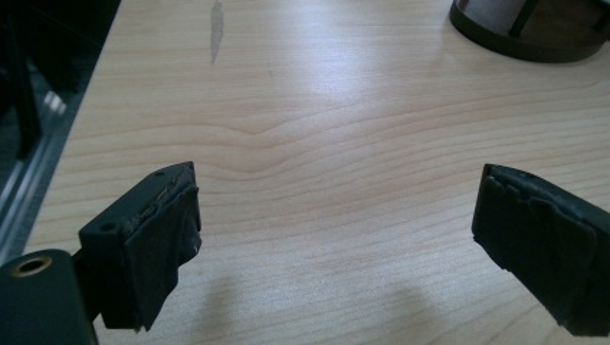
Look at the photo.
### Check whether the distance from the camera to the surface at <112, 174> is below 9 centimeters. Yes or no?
No

